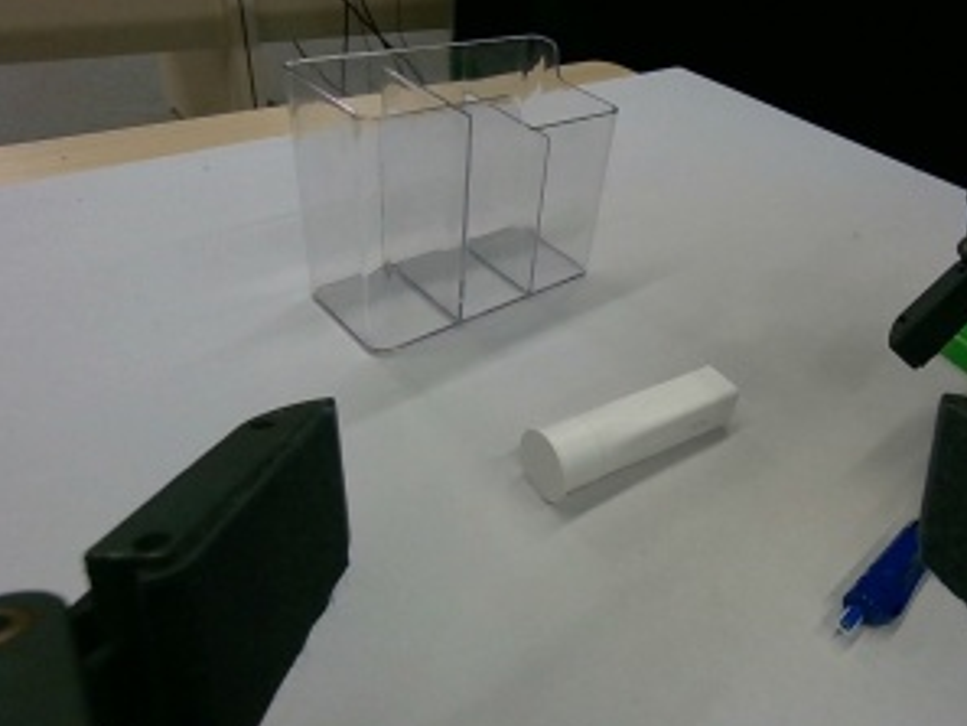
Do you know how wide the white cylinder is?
24 mm
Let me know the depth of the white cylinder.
252 mm
